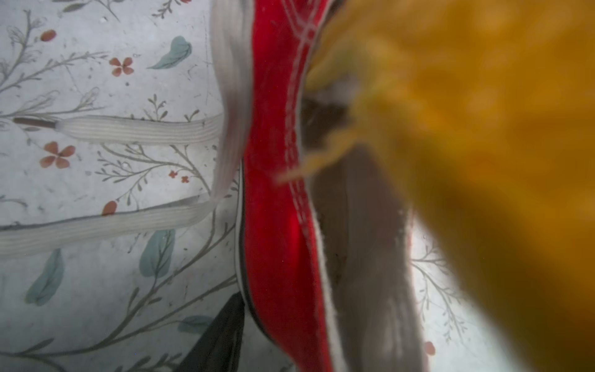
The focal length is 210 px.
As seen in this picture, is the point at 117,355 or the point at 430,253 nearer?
the point at 117,355

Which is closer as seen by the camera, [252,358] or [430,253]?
[252,358]

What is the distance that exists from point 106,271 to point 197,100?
9.3 centimetres

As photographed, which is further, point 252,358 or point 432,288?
point 432,288

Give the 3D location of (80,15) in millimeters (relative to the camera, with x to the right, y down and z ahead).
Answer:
(-123, -91, 118)

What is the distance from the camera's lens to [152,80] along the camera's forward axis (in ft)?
0.390

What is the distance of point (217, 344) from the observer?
6.6cm

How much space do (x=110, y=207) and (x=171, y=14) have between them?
0.114 meters

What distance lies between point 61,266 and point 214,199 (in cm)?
7.1

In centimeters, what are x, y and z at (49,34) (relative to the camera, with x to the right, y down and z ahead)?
(-13.4, -7.7, 11.3)

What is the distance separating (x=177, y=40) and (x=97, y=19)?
4.3cm

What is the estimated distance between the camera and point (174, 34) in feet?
0.416

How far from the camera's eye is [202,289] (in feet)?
0.340

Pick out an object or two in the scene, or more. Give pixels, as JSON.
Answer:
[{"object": "blurred insole", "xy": [482, 129]}, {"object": "red side wall", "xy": [276, 225]}]

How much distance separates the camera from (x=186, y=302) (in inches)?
3.98

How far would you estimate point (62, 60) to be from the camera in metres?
0.112

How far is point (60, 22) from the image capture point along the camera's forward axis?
115mm

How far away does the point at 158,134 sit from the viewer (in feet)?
0.373
